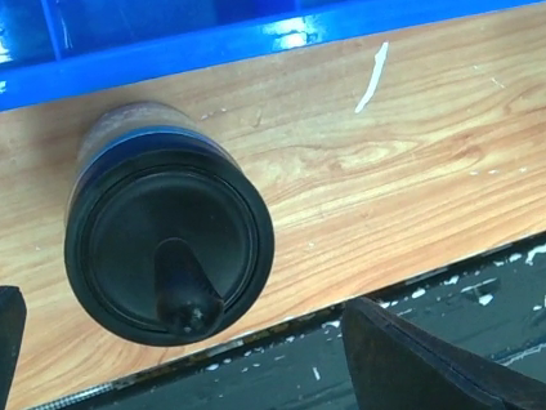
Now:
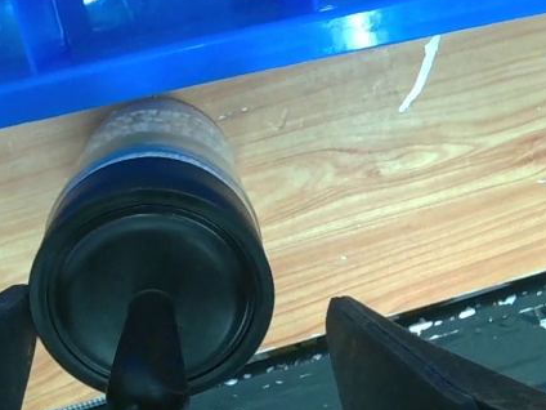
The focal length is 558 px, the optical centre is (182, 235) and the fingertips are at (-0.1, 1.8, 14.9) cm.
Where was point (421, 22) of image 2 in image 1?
[381, 19]
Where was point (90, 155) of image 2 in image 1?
[91, 147]
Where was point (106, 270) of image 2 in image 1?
[129, 226]
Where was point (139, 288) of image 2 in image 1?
[161, 238]
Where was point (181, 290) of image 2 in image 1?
[197, 239]
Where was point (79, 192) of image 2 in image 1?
[101, 163]
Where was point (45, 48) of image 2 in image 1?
[62, 41]
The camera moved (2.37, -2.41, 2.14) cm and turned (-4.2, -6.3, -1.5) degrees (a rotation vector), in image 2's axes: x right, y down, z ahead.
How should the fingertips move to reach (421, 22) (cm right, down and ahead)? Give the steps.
Match in image 1: (381, 19)
Lens distortion: small
With the camera's turn undone = (381, 19) rotated by (4.2, 6.3, 1.5) degrees = (468, -35)
Disparity in y = -35 - 22 = -57 px
Pixels from centre = -35 - 235 = -270 px
Depth = (focal length * move down - pixels from centre * move ahead) / disparity = (558 * (-2.41) - (-270) * 2.14) / (-57) = (-1344.78 - (-577.8)) / (-57) = -766.98 / (-57) = 13.5 cm
Right of the camera = (x - centre x) * depth / focal length = (421 - 182) * 13.5 / 558 = 5.8 cm
Down from the camera = (y - centre y) * depth / focal length = (22 - 235) * 13.5 / 558 = -5.2 cm
From the fingertips = (right, down, depth) - fingertips = (5.8, -5.2, 13.5) - (-0.1, 1.8, 14.9) = (5.9, -7.0, -1.4) cm
Would the fingertips close on that exact spot? no
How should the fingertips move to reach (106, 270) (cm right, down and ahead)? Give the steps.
Match in image 1: (129, 226)
Lens distortion: small
With the camera's turn undone = (129, 226) rotated by (4.2, 6.3, 1.5) degrees = (191, 184)
Disparity in y = 184 - 270 = -86 px
Pixels from centre = 184 - 235 = -51 px
Depth = (focal length * move down - pixels from centre * move ahead) / disparity = (558 * (-2.41) - (-51) * 2.14) / (-86) = (-1344.78 - (-109.14)) / (-86) = -1235.64 / (-86) = 14.4 cm
Right of the camera = (x - centre x) * depth / focal length = (106 - 182) * 14.4 / 558 = -2.0 cm
Down from the camera = (y - centre y) * depth / focal length = (270 - 235) * 14.4 / 558 = 0.9 cm
From the fingertips = (right, down, depth) - fingertips = (-2.0, 0.9, 14.4) - (-0.1, 1.8, 14.9) = (-1.9, -0.9, -0.5) cm
Would the fingertips close on that exact spot? maybe
